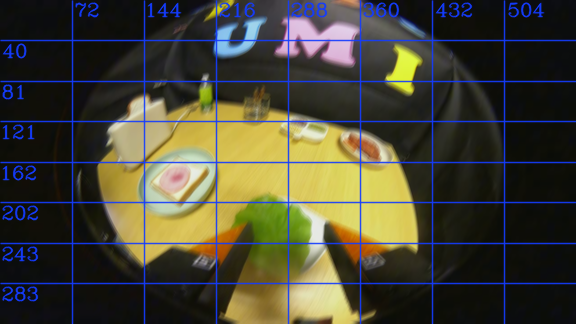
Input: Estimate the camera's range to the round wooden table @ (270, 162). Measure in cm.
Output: Approx. 37 centimetres
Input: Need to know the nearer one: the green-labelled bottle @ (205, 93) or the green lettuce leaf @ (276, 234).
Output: The green lettuce leaf
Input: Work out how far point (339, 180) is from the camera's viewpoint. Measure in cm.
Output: Approx. 35 centimetres
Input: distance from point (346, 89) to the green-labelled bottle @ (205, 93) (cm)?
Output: Approx. 62 centimetres
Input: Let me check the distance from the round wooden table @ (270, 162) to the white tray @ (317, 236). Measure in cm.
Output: Approx. 23 centimetres
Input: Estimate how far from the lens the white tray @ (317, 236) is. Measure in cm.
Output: Approx. 23 centimetres
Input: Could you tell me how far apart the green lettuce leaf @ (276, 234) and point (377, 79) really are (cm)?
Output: Approx. 72 centimetres
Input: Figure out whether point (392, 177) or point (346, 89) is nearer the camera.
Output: Point (392, 177)
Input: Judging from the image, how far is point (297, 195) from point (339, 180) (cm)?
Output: Approx. 12 centimetres
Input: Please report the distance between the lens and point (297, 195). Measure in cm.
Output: Approx. 30 centimetres
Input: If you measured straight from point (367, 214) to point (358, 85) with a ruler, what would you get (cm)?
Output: Approx. 59 centimetres
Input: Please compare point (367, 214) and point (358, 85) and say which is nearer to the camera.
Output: Point (367, 214)
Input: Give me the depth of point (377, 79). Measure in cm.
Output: Approx. 45 centimetres
